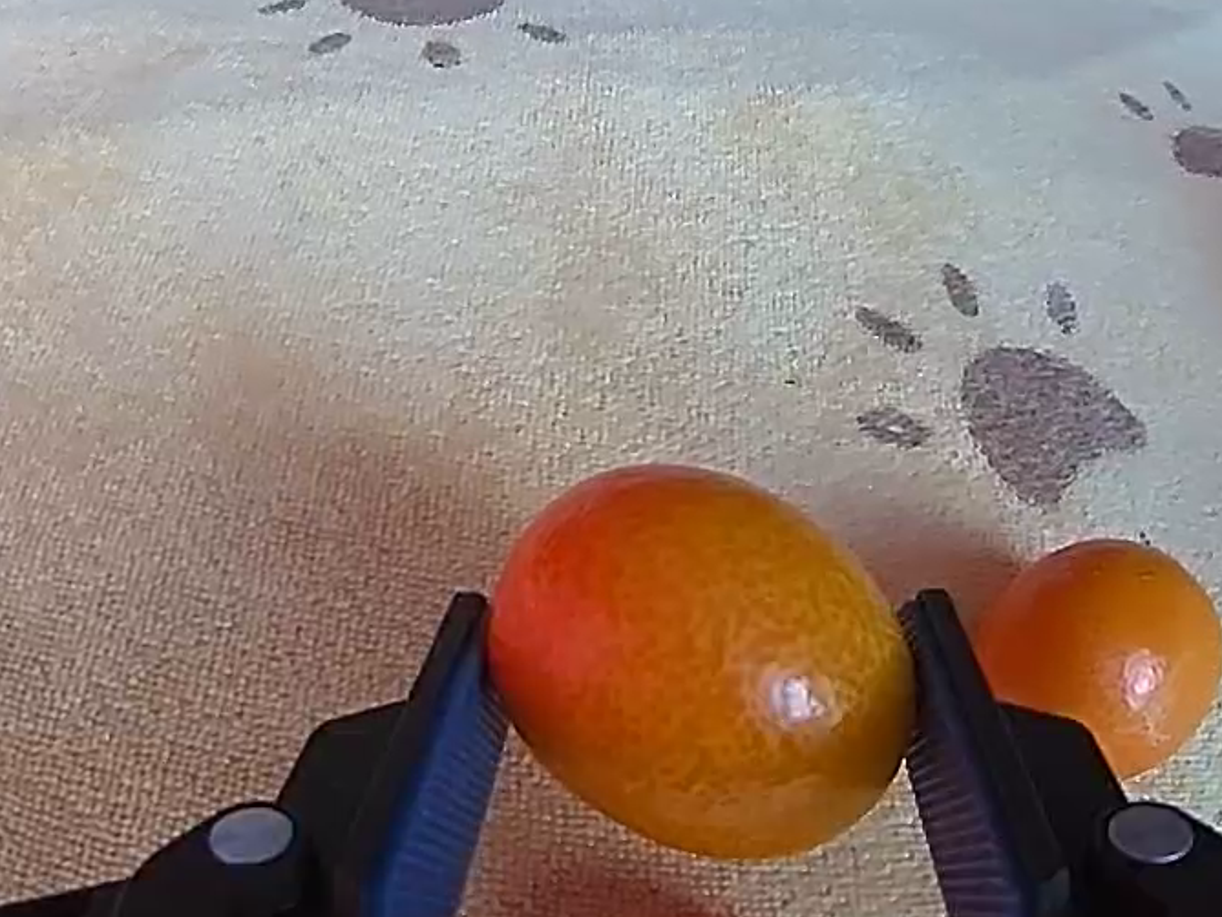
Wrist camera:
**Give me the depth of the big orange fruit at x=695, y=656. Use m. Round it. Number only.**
0.10

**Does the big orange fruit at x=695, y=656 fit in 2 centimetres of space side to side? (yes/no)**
no

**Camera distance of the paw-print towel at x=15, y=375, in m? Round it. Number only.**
0.17

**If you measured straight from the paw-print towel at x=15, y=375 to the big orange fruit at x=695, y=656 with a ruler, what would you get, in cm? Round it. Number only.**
14

